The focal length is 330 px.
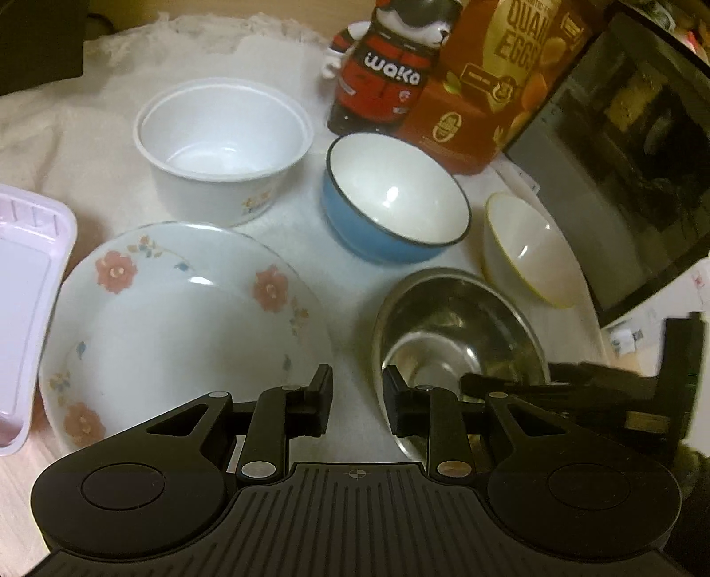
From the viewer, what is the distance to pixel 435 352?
27.5 cm

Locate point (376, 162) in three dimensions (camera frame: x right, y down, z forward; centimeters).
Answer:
(2.1, -12.6, 31.1)

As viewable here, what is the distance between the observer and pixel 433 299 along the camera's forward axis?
0.864 feet

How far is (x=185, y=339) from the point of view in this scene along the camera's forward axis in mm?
199

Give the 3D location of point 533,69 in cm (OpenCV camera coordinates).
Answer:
(23.6, -29.4, 31.9)

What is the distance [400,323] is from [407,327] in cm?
1.2

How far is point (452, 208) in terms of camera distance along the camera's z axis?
303mm

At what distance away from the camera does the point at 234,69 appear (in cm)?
30.7

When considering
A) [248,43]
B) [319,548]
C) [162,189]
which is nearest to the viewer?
[319,548]

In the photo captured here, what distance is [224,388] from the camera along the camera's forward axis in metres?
0.196

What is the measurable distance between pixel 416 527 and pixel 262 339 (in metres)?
0.190

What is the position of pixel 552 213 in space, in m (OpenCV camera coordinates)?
(0.314, -0.123, 0.451)

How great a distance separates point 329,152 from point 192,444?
24.4 cm

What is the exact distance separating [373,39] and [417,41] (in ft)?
0.163

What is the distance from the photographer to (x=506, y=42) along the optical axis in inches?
10.23

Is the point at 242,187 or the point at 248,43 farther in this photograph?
the point at 248,43

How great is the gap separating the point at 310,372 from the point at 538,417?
15.5 cm

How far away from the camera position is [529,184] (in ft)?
1.576

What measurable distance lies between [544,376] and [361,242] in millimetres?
192

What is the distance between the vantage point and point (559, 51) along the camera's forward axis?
0.316 meters

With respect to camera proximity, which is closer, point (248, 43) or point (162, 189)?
point (162, 189)

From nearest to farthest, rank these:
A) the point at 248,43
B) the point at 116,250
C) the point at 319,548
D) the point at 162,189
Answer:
the point at 319,548 → the point at 116,250 → the point at 162,189 → the point at 248,43

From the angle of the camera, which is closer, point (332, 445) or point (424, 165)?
point (332, 445)
